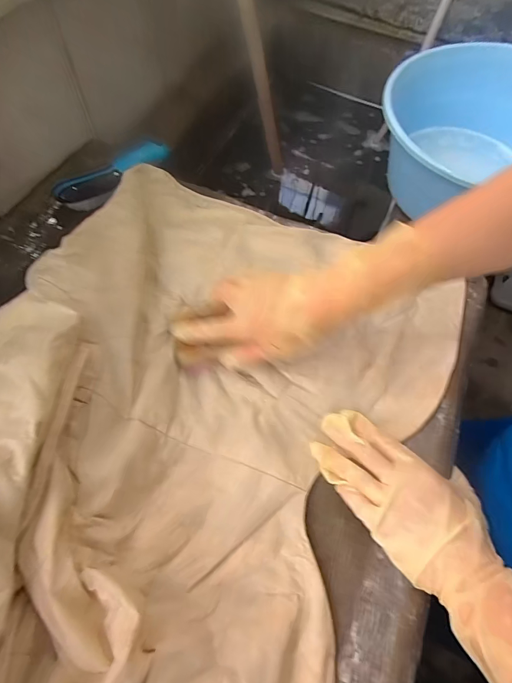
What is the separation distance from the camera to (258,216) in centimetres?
50.9

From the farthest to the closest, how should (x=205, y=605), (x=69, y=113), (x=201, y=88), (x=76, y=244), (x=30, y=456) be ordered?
(x=201, y=88), (x=69, y=113), (x=76, y=244), (x=205, y=605), (x=30, y=456)

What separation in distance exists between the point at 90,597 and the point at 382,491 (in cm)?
24.8

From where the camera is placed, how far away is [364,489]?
13.07 inches

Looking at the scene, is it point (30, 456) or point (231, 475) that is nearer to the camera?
point (30, 456)

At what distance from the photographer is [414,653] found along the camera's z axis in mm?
292

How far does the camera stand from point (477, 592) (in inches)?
10.37

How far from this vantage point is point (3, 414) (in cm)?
28.1

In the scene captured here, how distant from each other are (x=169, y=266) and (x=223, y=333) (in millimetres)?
127

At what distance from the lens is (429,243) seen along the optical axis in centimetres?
29.7

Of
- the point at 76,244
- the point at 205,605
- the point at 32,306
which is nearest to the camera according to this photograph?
the point at 205,605

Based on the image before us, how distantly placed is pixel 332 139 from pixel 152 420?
0.79 meters

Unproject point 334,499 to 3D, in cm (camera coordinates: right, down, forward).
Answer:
(7.8, 15.6, 35.6)

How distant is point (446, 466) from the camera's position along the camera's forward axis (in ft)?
1.16

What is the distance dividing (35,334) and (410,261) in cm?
33.5

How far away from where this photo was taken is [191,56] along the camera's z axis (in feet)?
2.20

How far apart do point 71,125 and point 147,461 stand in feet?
1.59

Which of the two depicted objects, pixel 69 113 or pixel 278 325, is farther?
pixel 69 113

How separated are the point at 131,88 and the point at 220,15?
0.19m

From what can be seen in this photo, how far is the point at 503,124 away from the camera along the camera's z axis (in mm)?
627

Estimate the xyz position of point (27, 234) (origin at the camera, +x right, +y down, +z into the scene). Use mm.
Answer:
(-297, -139, 468)

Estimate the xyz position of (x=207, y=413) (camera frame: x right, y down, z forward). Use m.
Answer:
(-0.050, 0.075, 0.375)

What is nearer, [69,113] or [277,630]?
[277,630]
